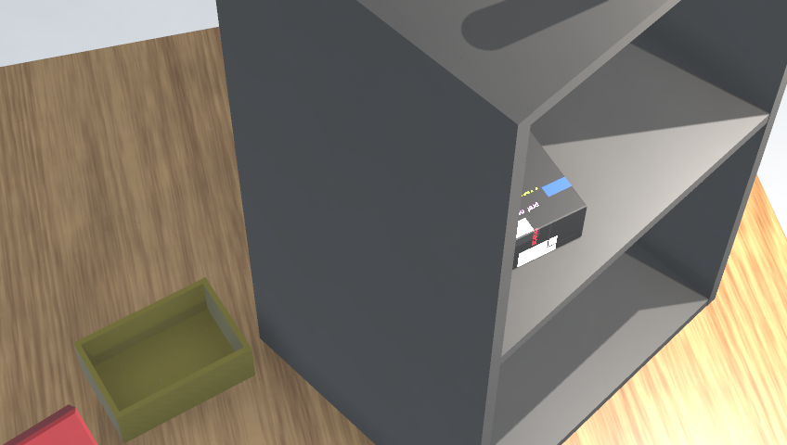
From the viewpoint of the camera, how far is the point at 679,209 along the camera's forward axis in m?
1.26

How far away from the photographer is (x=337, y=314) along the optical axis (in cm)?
113.3

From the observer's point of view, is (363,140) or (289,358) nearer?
(363,140)

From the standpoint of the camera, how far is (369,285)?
1054 millimetres

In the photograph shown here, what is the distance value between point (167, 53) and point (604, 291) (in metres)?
0.46

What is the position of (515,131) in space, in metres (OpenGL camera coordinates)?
(0.060, 0.045, -0.789)

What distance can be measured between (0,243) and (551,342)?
1.546 ft

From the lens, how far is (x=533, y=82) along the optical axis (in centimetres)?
79.9

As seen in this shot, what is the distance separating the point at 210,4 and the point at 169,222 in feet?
4.42

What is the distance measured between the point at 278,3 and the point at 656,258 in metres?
0.54

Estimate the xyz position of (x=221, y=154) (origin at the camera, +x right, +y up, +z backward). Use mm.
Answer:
(-151, 60, -1403)

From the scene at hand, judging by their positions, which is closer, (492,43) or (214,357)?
(492,43)

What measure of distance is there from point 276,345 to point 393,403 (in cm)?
15.5

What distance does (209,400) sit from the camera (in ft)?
4.16

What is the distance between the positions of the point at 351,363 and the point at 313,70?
0.32 metres

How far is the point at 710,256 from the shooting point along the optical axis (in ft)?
4.17

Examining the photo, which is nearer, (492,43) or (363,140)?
(492,43)

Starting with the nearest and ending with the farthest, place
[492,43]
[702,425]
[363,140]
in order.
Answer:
1. [492,43]
2. [363,140]
3. [702,425]

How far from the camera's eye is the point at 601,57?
0.81 metres

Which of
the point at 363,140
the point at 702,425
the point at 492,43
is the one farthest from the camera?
the point at 702,425

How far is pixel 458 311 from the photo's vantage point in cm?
97.3

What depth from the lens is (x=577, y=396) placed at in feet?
4.14

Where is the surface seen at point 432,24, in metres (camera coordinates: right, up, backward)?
(0.020, 0.102, -0.820)
